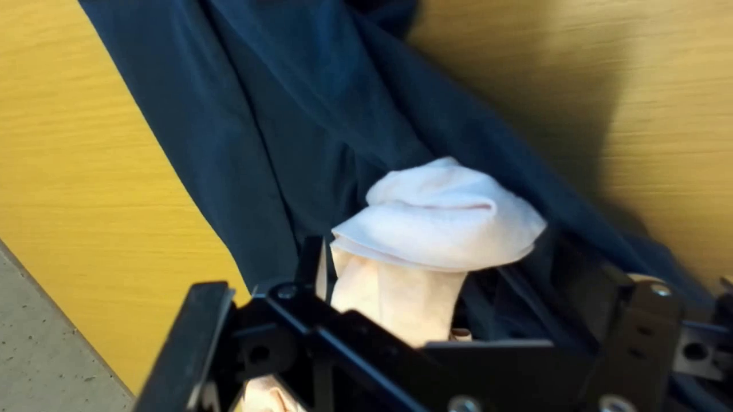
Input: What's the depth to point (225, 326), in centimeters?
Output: About 10.0 cm
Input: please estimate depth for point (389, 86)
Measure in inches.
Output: About 7.1 in
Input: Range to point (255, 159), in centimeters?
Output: About 23.2 cm
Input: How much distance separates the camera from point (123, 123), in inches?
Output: About 10.1 in
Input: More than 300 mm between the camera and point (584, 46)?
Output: No
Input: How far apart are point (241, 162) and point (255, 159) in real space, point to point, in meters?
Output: About 0.008 m
